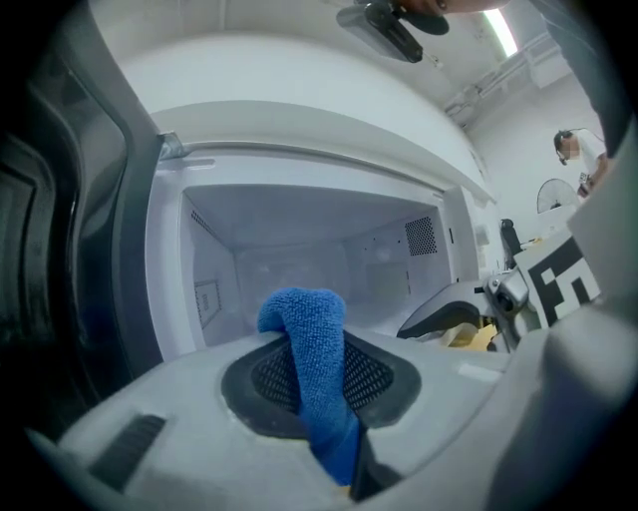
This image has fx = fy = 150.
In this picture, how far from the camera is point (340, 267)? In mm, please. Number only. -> 415
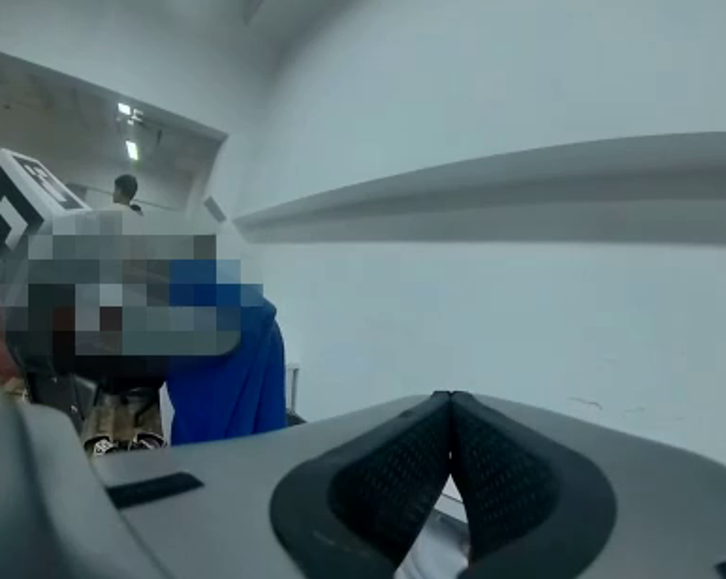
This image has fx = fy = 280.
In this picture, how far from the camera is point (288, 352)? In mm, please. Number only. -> 1473
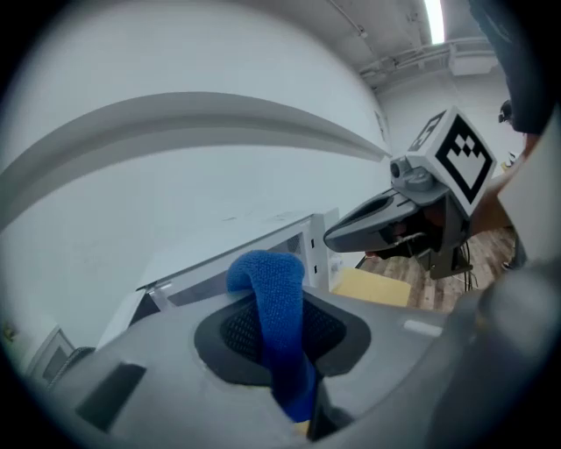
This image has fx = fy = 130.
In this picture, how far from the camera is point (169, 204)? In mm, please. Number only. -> 434
